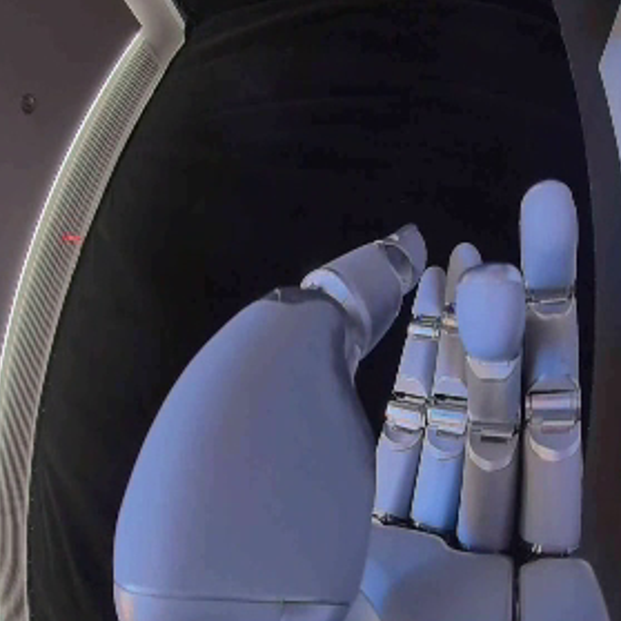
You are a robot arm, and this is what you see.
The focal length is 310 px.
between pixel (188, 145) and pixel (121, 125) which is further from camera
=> Pixel (121, 125).
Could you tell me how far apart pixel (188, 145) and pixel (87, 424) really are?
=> 82.4 cm.
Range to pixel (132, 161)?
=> 115.6 cm.
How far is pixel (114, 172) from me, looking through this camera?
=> 118.1 cm.
